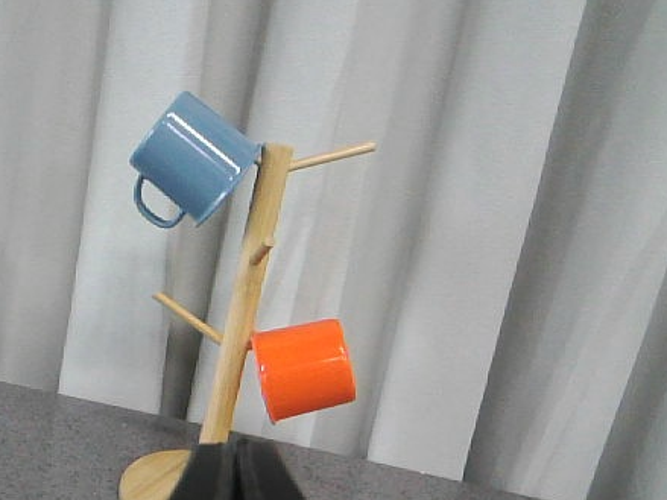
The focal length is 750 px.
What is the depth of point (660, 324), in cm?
70.5
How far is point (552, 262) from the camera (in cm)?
68.5
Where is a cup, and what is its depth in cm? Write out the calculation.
Location: (192, 155)
Edges: (146, 135), (223, 198)
Size in pixels = √((223 - 146)² + (198 - 135)²) = 99 px
Real size ≈ 6.7 cm
Depth = focal length · real size / size in pixels = 750 · 6.7 / 99 = 50.8 cm
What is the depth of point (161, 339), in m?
0.72
